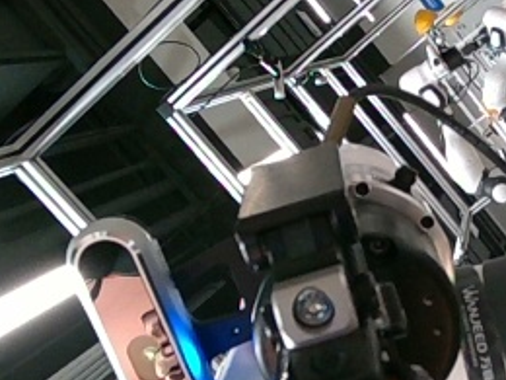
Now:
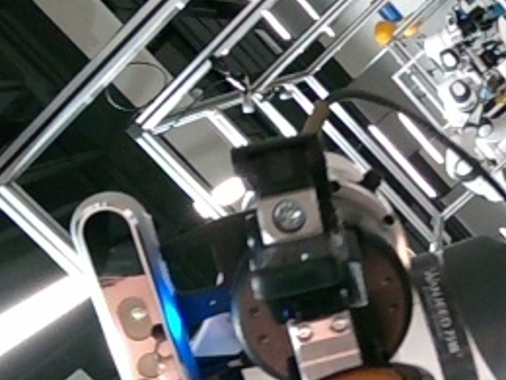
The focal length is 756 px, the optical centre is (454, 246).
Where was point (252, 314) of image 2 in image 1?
moved
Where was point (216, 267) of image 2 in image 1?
moved
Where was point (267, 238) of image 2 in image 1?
moved
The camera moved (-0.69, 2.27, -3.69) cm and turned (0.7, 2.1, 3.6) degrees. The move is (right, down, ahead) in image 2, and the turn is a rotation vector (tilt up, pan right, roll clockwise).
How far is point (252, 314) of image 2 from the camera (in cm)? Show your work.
In image 1: it moved, so can't triangulate
Estimated depth ≈ 27.3 cm
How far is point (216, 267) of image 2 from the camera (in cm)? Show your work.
In image 1: it moved, so can't triangulate
Estimated depth ≈ 29.6 cm
